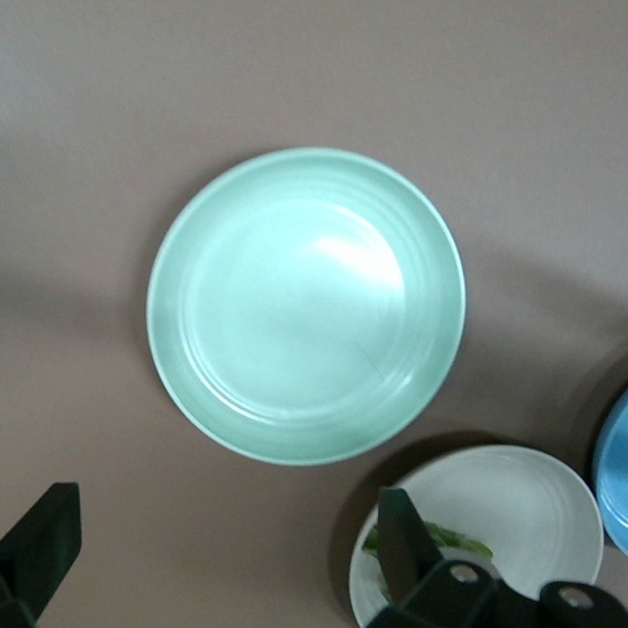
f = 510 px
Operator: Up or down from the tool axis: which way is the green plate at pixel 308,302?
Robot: Move up.
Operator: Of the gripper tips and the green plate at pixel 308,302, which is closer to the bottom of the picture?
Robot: The gripper tips are nearer the bottom of the picture than the green plate at pixel 308,302.
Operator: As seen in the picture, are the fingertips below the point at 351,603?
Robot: No.
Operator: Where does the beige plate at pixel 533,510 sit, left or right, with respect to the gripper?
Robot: My answer: right.
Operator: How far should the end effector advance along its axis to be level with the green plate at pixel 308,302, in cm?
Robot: The green plate at pixel 308,302: 17.0 cm.
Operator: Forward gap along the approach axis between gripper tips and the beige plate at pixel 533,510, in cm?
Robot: Close to 21.2 cm.
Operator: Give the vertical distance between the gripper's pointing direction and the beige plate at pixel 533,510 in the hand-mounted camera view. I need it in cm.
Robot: Go 10.3 cm down.
